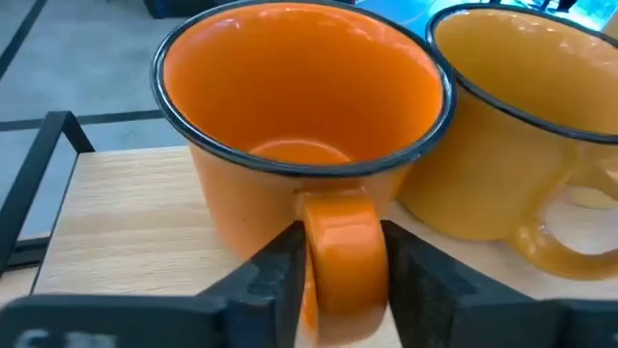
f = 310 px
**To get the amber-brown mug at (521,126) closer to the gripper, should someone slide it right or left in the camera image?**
left

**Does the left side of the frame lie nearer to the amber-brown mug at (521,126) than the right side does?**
no

